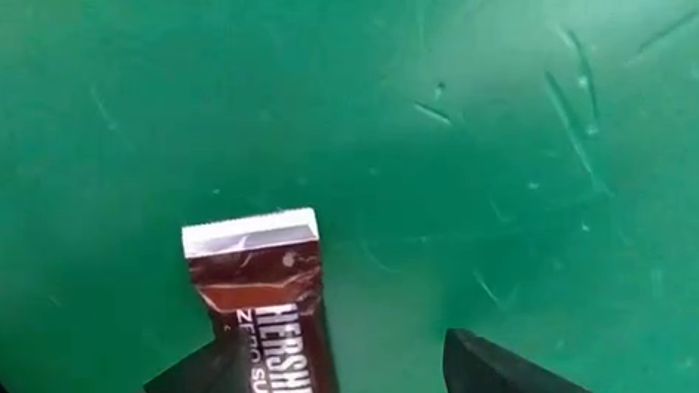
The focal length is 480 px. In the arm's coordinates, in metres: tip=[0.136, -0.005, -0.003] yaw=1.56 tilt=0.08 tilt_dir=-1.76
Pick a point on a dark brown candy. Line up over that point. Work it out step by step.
Dark brown candy: at (271, 362)
Spot straight below the gripper: (354, 332)
Gap right in the picture ≈ -0.019 m
Gap up in the picture ≈ -0.004 m
Picture right, in the arm's axes = (cos(yaw), sin(yaw)) = (cos(1.56), sin(1.56)) = (0.011, 1.000)
Picture up, in the arm's axes = (-sin(yaw), cos(yaw)) = (-1.000, 0.011)
Move = gap right * picture right + gap up * picture up = -0.019 * (0.011, 1.000) + (-0.004) * (-1.000, 0.011) = (0.004, -0.019) m
Target = tip + move = (0.136, -0.005) + (0.004, -0.019) = (0.140, -0.024) m
Length of the move = sqrt(0.004^2 + (-0.019)^2) = 0.019 m
Lined up before moving (within 0.02 m)? 0.019 < 0.02, so yes
